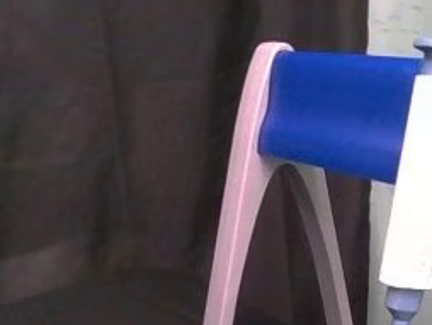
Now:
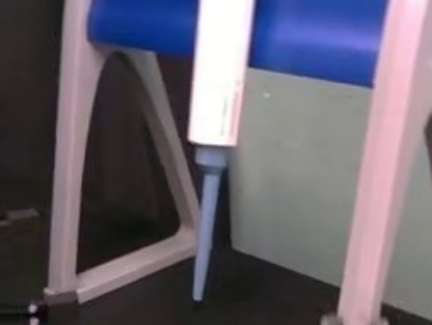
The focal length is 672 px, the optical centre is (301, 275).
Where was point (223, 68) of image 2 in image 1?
[429, 204]
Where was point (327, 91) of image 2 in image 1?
out of view
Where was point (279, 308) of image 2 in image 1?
out of view
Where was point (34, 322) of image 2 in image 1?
out of view
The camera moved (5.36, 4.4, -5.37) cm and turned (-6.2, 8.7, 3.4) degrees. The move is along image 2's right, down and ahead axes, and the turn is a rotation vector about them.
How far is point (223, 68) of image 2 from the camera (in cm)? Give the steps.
Same point in image 1: (429, 204)
Lens distortion: small
Corrected for the turn = (429, 204) rotated by (6.2, -8.7, -3.4) degrees = (320, 127)
Disparity in x = 320 - 223 = 97 px
Pixels from centre = 320 - 301 = 19 px
Depth = (focal length · move right - pixels from centre · move ahead) / disparity = (672 · 5.36 - 19 · (-5.37)) / 97 = (3601.92 - (-102.03)) / 97 = 3703.95 / 97 = 38.2 cm
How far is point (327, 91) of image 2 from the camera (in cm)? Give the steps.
Same point in image 1: out of view, so can't triangulate
Estimated depth ≈ 87.8 cm
